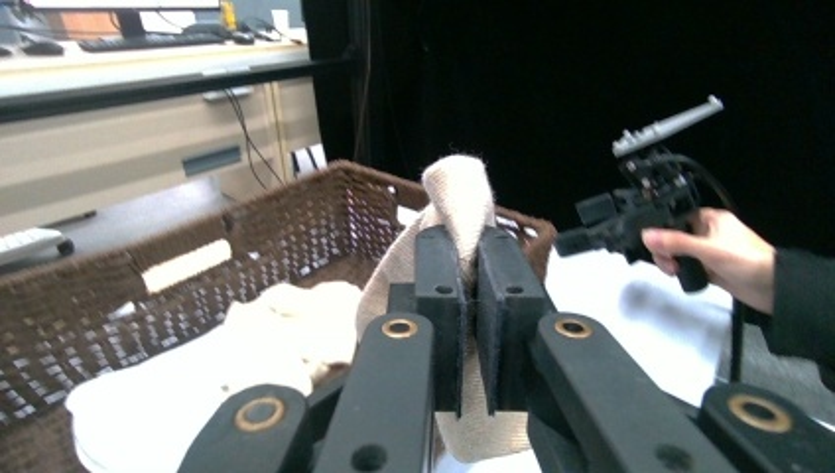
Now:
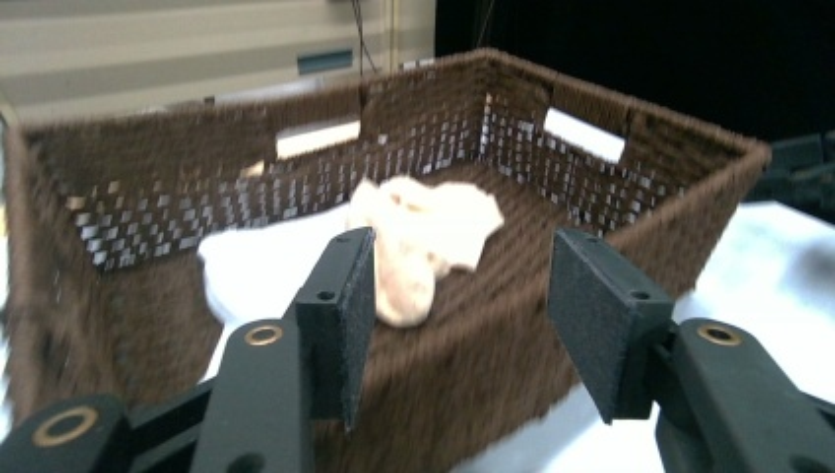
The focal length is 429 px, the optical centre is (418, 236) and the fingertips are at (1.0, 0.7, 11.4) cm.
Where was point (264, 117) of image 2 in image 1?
[128, 260]
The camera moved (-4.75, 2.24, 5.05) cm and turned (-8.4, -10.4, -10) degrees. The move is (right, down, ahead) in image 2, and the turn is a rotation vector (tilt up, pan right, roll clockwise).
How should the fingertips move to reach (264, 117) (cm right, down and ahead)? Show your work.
In image 1: (128, 260)
Lens distortion: small
Without the rotation = (128, 260) rotated by (8.4, 10.4, 10) degrees = (233, 158)
Parallax in y = 158 - 117 = 41 px
Pixels from centre = 158 - 236 = -78 px
Depth = (focal length · move down - pixels from centre · move ahead) / parallax = (429 · 2.24 - (-78) · 5.05) / 41 = (960.96 - (-393.9)) / 41 = 1354.86 / 41 = 33.0 cm
Right of the camera = (x - centre x) · depth / focal length = (264 - 418) · 33.0 / 429 = -11.8 cm
Down from the camera = (y - centre y) · depth / focal length = (117 - 236) · 33.0 / 429 = -9.2 cm
From the fingertips = (right, down, depth) - fingertips = (-11.8, -9.2, 33.0) - (1.0, 0.7, 11.4) = (-12.8, -9.9, 21.6) cm
Would the fingertips close on that exact spot? no
